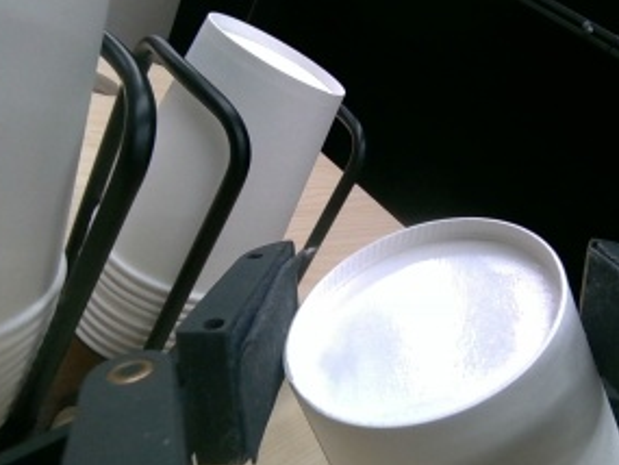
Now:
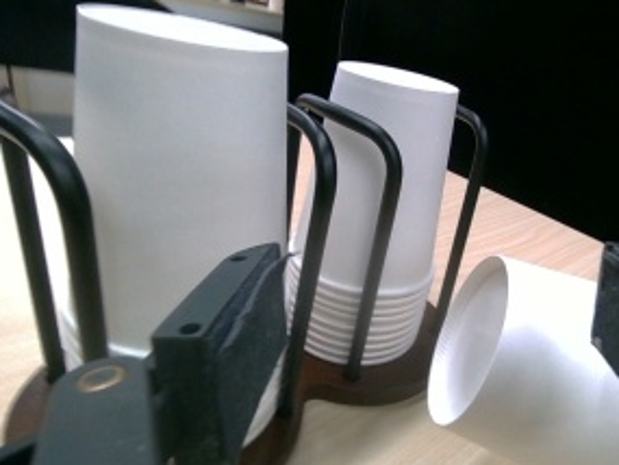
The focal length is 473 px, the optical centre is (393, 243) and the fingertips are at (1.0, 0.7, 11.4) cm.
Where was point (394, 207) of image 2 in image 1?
[231, 203]
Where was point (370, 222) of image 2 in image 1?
[198, 214]
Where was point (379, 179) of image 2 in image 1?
[220, 169]
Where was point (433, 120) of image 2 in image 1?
[304, 120]
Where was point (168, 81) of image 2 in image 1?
out of view
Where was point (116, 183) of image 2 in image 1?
out of view
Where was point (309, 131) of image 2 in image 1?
[131, 86]
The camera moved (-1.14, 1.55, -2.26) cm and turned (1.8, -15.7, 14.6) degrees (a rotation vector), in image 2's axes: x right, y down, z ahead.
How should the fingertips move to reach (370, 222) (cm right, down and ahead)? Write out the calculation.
Same point in image 1: (198, 214)
Lens distortion: small
Without the rotation = (198, 214) rotated by (-1.8, 15.7, -14.6) degrees = (337, 261)
Shift in y = 261 - 222 = 39 px
Pixels from centre = 261 - 243 = 18 px
Depth = (focal length * move down - pixels from centre * move ahead) / shift = (473 * 1.55 - 18 * (-2.26)) / 39 = (733.15 - (-40.68)) / 39 = 773.83 / 39 = 19.8 cm
Right of the camera = (x - centre x) * depth / focal length = (370 - 393) * 19.8 / 473 = -1.0 cm
Down from the camera = (y - centre y) * depth / focal length = (222 - 243) * 19.8 / 473 = -0.9 cm
Offset = (right, down, depth) - fingertips = (-1.0, -0.9, 19.8) - (1.0, 0.7, 11.4) = (-2.0, -1.6, 8.4) cm
Would closing now pinch that exact spot? no
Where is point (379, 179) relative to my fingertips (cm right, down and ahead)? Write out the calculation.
Same point in image 1: (220, 169)
Lens distortion: small
Without the rotation = (220, 169) rotated by (-1.8, 15.7, -14.6) degrees = (346, 215)
Shift in y = 215 - 179 = 36 px
Pixels from centre = 215 - 243 = -28 px
Depth = (focal length * move down - pixels from centre * move ahead) / shift = (473 * 1.55 - (-28) * (-2.26)) / 36 = (733.15 - 63.28) / 36 = 669.87 / 36 = 18.6 cm
Right of the camera = (x - centre x) * depth / focal length = (379 - 393) * 18.6 / 473 = -0.6 cm
Down from the camera = (y - centre y) * depth / focal length = (179 - 243) * 18.6 / 473 = -2.5 cm
Offset = (right, down, depth) - fingertips = (-0.6, -2.5, 18.6) - (1.0, 0.7, 11.4) = (-1.6, -3.2, 7.2) cm
Would closing now pinch that exact spot? no
